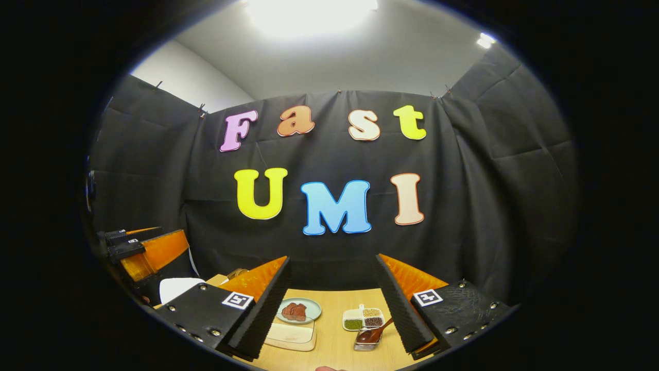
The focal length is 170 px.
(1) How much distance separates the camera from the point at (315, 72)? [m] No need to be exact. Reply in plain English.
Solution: The camera is separated from the point at (315, 72) by 1.76 meters.
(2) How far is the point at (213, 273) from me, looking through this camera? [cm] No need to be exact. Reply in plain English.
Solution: The point at (213, 273) is at a depth of 73 centimeters.
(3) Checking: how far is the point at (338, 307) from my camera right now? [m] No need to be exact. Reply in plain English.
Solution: The point at (338, 307) sits 0.54 meters from the camera.
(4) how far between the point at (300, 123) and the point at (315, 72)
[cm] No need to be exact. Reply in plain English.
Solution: A string stretched from the point at (300, 123) to the point at (315, 72) would measure 163 centimeters.
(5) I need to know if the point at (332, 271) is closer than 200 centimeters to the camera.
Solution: Yes
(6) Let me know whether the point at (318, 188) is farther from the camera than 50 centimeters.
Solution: Yes
